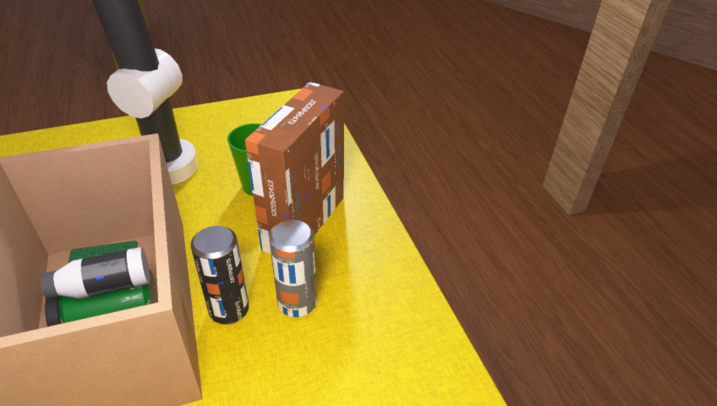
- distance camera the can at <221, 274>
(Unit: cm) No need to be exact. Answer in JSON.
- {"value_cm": 64}
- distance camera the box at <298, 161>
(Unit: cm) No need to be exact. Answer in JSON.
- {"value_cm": 70}
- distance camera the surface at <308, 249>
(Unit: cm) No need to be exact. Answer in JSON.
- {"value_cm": 64}
